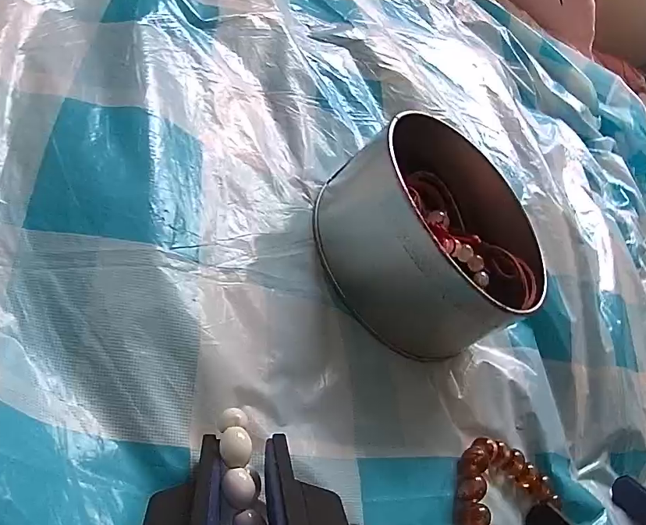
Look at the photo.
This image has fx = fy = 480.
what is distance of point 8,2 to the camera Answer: approximately 14.8 centimetres
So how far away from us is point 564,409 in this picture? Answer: approximately 23.9 centimetres
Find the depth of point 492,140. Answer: approximately 32.4 centimetres
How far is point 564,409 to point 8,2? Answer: approximately 33.7 centimetres
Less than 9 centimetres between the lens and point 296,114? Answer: no
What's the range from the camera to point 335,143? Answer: approximately 23.0 centimetres
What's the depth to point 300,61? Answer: approximately 23.9 centimetres
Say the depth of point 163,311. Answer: approximately 12.8 centimetres
